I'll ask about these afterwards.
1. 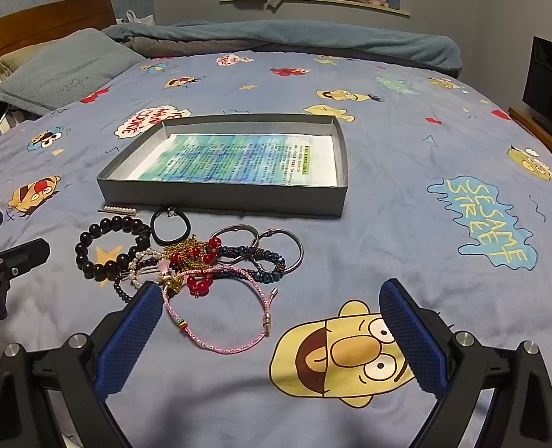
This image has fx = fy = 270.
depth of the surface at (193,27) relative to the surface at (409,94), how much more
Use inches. 16.8
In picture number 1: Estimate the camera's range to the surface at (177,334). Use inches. 7.2
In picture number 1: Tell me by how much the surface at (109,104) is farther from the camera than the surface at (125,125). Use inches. 4.4
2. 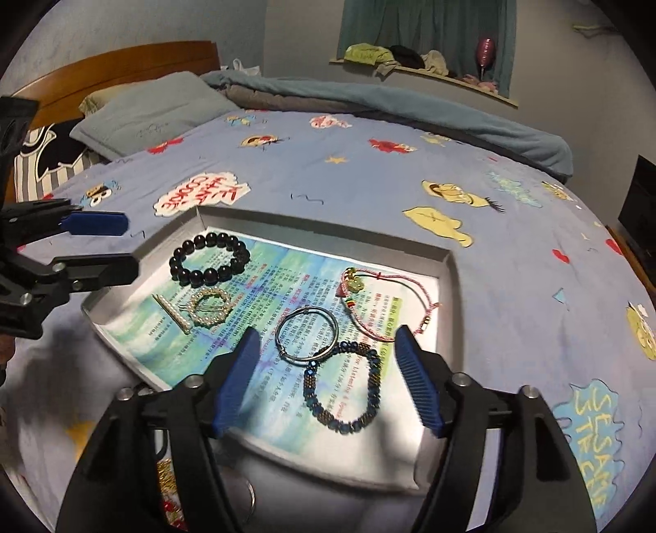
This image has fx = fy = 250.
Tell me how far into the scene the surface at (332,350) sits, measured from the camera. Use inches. 6.7
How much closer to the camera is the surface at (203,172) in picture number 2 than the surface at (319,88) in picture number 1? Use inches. 7.1
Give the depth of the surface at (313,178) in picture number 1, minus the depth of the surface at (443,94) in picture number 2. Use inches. -47.1
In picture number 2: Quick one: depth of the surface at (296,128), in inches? 26.7
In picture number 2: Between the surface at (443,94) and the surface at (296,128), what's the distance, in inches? 65.6
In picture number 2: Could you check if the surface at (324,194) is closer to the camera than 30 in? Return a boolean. true
